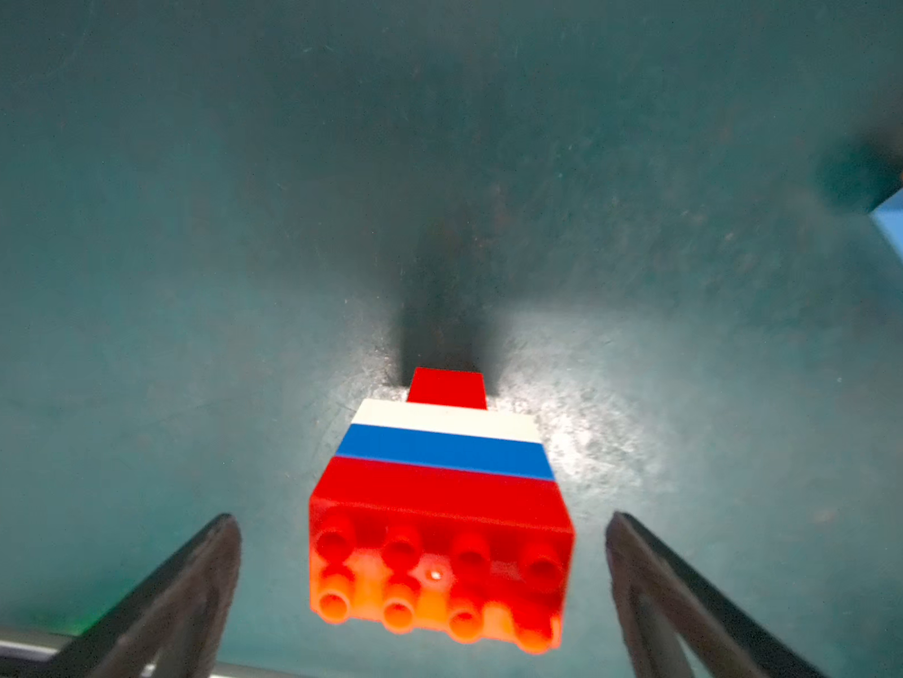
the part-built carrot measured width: 6.2 centimetres
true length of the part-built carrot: 9.3 centimetres
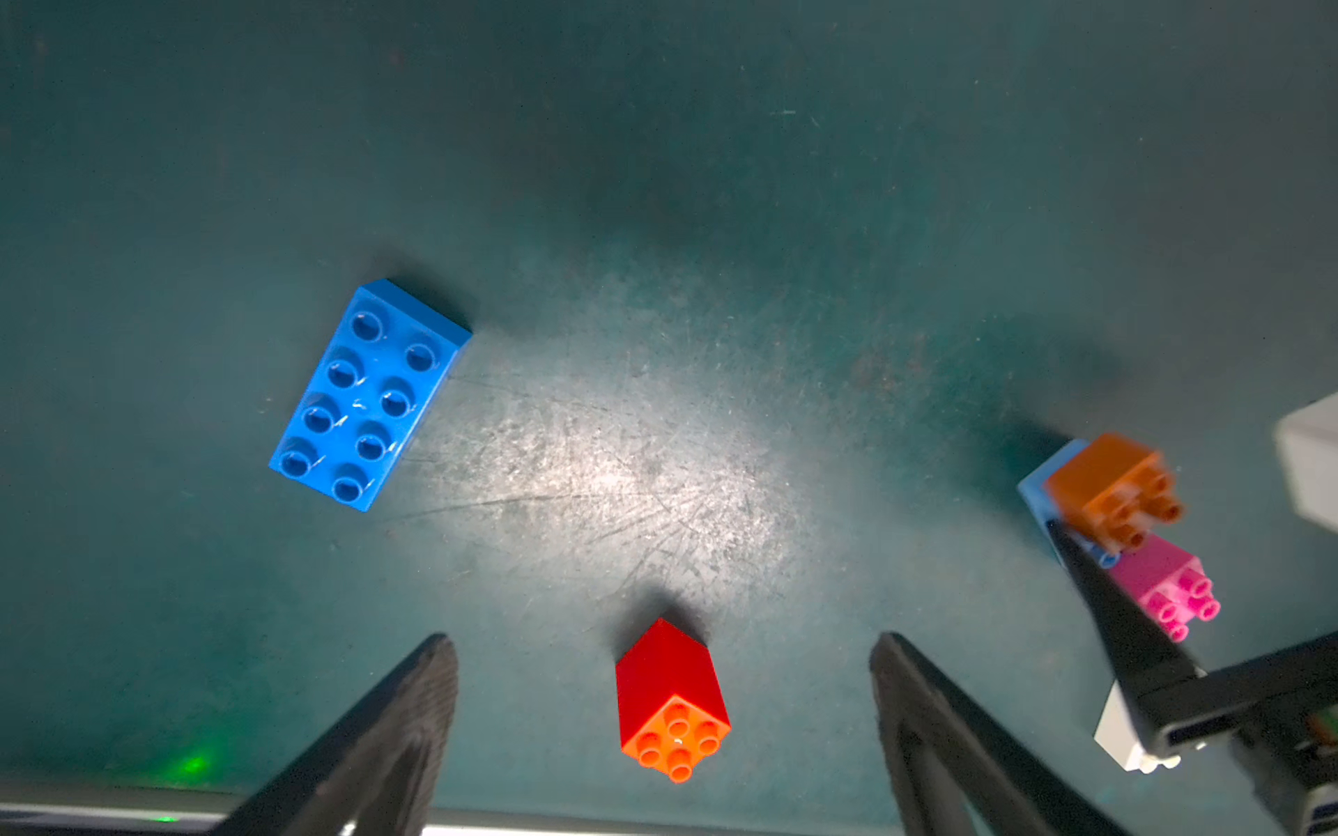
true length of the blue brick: 6.5 centimetres
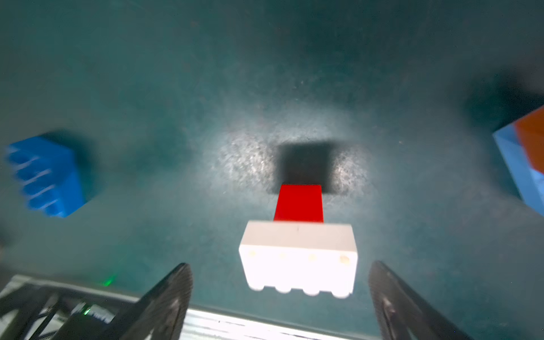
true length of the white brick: 6.5 centimetres
